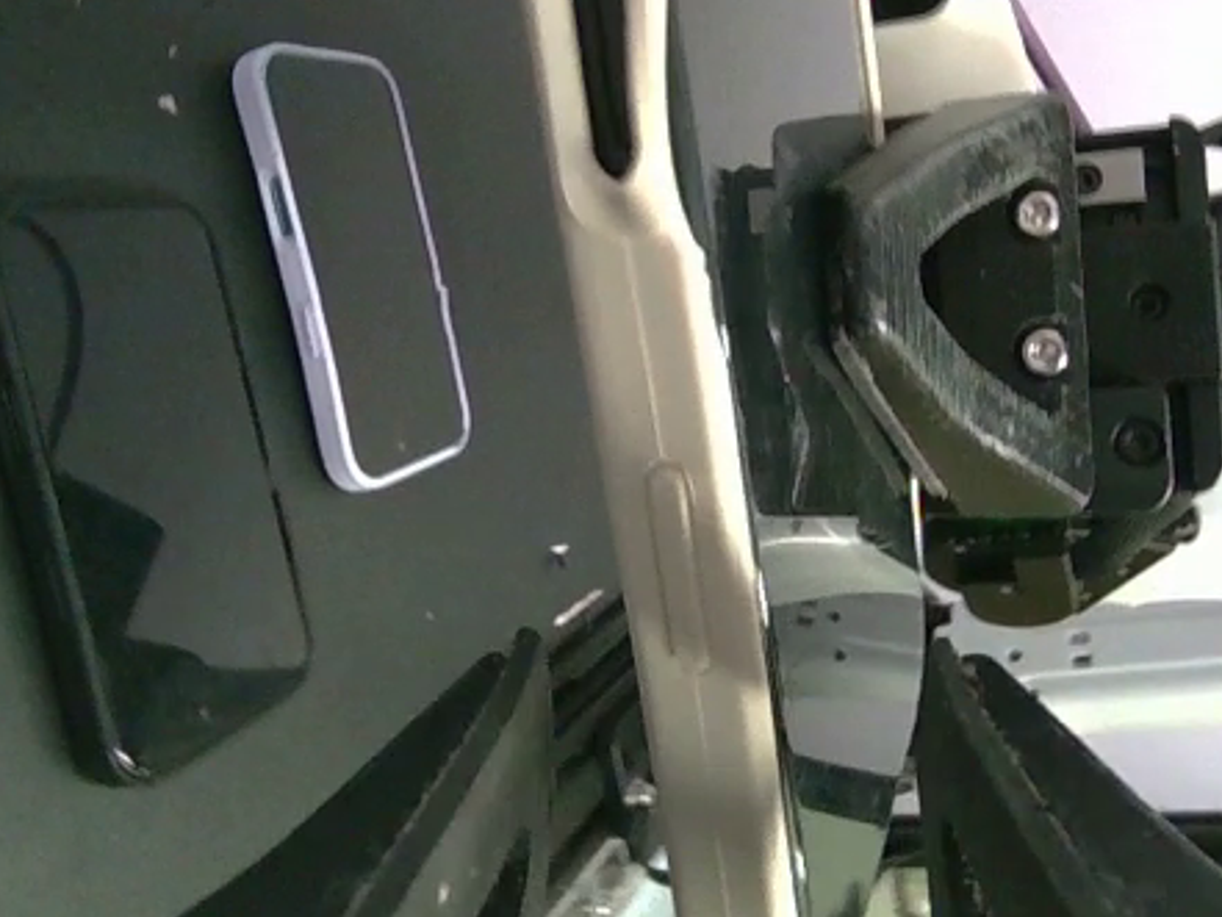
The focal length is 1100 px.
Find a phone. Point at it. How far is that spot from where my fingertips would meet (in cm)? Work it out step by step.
Where the fingertips would meet: pixel (735, 710), depth ≈ 9.6 cm
Phone: pixel (322, 114), depth ≈ 37.1 cm
Forward = object depth - fingertip depth = 37.1 - 9.6 = 27.5 cm
Right of the fingertips ≈ -13.9 cm
Down from the fingertips ≈ -10.8 cm
Distance = √(forward² + right² + down²) = √(27.5² + (-13.9)² + (-10.8)²) = 32.7 cm
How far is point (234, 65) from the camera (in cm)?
35.1
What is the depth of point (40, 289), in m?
0.265
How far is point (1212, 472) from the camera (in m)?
0.181
